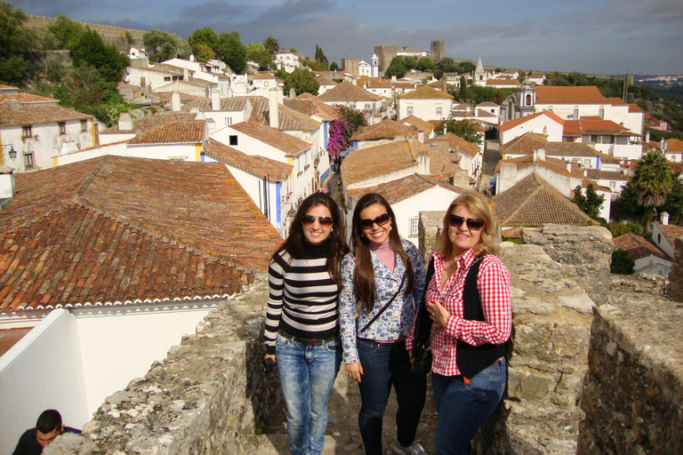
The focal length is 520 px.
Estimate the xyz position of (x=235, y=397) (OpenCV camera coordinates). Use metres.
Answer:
(-0.81, 1.30, 3.97)

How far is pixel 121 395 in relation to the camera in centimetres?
331

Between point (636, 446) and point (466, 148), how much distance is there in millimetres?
38507

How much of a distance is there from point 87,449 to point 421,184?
53.6 ft

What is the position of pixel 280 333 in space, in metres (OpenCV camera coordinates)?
(-0.42, 0.74, 3.64)

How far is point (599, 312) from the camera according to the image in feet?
6.70

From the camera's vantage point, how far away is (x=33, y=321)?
718 cm

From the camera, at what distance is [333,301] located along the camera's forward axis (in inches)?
139

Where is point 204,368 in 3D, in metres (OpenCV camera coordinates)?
(-0.98, 1.01, 3.74)

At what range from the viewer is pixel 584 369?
3078 millimetres

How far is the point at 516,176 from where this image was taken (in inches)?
1309

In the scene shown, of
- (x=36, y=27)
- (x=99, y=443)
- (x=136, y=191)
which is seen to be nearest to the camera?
(x=99, y=443)

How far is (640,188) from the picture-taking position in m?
40.7

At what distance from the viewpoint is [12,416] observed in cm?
541

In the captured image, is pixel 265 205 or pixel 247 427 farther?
pixel 265 205

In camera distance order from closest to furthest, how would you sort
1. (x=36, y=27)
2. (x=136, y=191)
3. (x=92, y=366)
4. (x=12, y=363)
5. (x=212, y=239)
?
(x=12, y=363)
(x=92, y=366)
(x=212, y=239)
(x=136, y=191)
(x=36, y=27)

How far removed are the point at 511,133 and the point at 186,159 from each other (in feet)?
168

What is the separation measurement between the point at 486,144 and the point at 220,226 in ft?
188

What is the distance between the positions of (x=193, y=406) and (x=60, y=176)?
1134cm

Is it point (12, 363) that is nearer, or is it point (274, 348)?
point (274, 348)

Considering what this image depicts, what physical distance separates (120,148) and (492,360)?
18.3 metres

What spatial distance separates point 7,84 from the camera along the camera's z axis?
154 feet

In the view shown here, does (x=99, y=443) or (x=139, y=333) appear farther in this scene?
(x=139, y=333)
